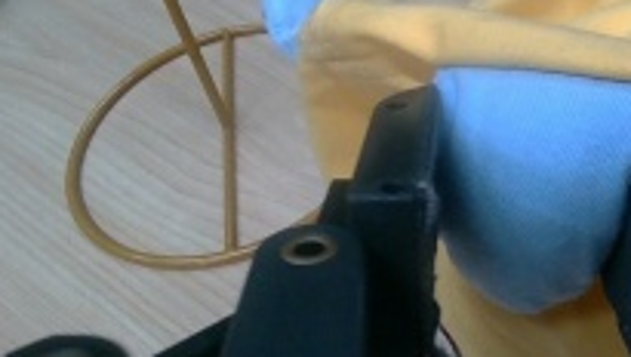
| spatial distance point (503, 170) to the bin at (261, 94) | not in the image |
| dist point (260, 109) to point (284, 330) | 0.297 m |
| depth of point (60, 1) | 0.465 m |
